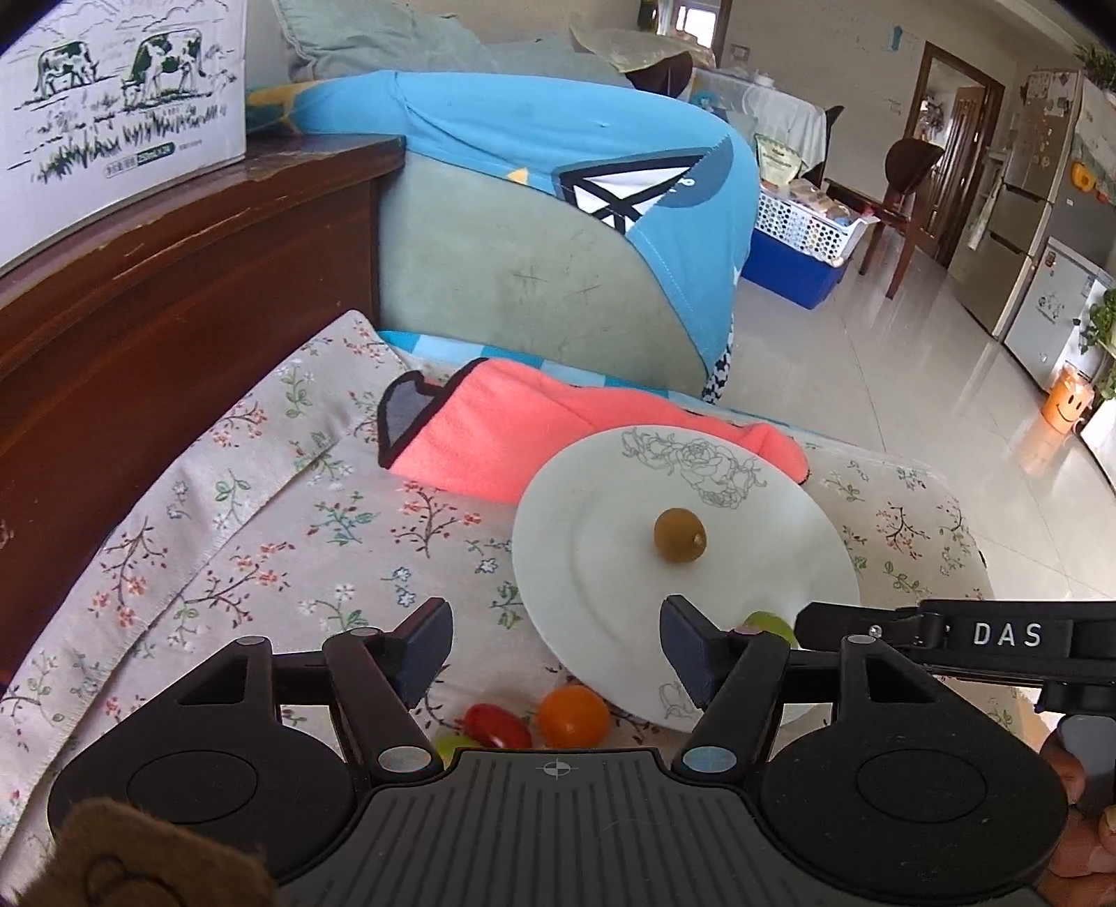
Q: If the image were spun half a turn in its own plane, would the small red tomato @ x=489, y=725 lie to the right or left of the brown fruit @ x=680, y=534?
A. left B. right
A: B
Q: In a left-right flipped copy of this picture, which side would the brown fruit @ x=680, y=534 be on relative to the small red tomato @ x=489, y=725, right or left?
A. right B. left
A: B
